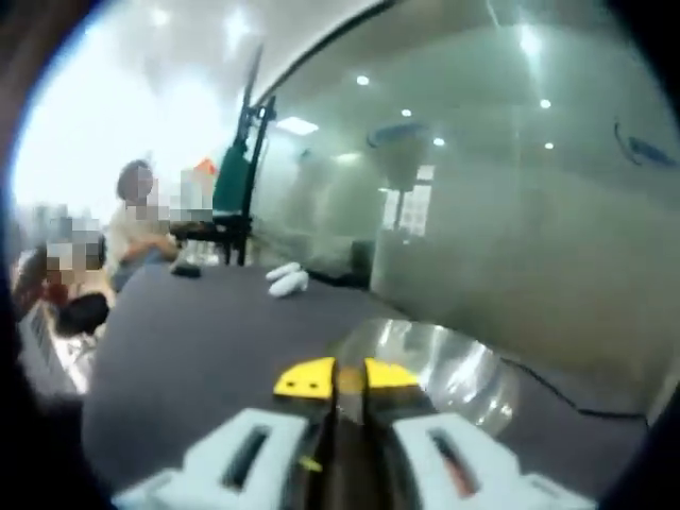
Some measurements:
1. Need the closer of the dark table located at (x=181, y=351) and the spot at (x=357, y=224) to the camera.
the dark table located at (x=181, y=351)
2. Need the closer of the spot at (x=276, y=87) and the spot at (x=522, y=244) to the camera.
the spot at (x=522, y=244)
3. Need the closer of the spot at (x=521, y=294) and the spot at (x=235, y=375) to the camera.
the spot at (x=235, y=375)
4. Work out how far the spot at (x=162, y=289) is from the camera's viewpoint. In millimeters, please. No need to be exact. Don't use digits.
three hundred ninety-four millimetres
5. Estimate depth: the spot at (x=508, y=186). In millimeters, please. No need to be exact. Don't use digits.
four hundred fifteen millimetres
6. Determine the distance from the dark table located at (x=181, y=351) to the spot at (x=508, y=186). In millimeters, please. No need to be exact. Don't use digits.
seven hundred seventeen millimetres
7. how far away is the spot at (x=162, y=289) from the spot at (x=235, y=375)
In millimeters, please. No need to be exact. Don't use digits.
three hundred fifty-six millimetres
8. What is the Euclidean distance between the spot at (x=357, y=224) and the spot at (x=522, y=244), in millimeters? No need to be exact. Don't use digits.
five hundred fifty-five millimetres
